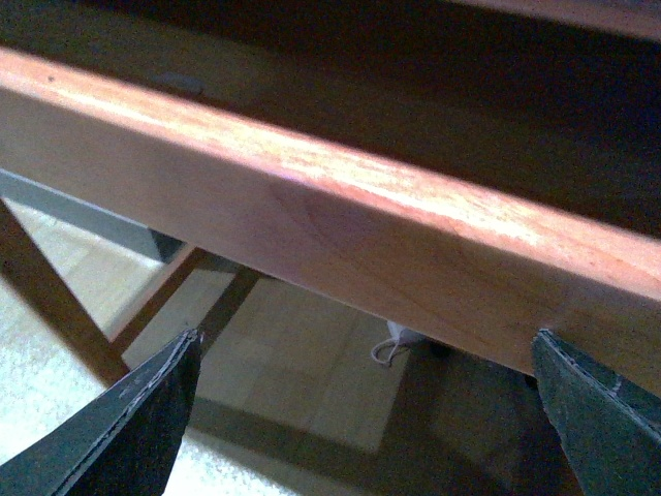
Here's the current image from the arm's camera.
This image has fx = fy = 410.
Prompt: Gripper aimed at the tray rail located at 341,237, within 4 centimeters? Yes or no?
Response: Yes.

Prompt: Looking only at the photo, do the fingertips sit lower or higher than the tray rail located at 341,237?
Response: Lower.

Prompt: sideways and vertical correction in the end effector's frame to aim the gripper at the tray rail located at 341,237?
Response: 0.5 centimeters left, then 2.1 centimeters up.

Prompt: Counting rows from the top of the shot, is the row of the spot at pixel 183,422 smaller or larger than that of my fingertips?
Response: Larger.

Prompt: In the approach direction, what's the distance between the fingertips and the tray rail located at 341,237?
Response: Around 1.7 centimeters.

